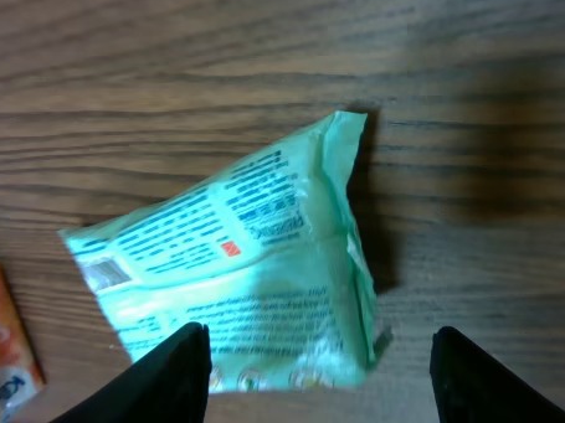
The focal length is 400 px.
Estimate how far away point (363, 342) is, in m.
0.114
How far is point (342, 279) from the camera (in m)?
0.112
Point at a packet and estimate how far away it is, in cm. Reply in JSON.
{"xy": [235, 257], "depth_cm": 12.2}
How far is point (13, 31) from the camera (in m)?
0.149
